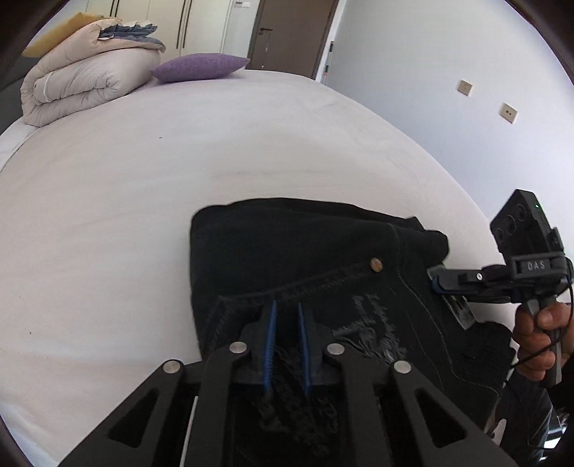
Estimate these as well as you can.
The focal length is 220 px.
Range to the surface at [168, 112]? 37.3cm
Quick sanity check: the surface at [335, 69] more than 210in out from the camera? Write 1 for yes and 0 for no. 0
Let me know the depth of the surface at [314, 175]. 27.6cm
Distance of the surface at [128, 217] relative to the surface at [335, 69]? 311.2cm
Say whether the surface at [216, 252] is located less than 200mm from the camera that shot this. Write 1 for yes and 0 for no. 1
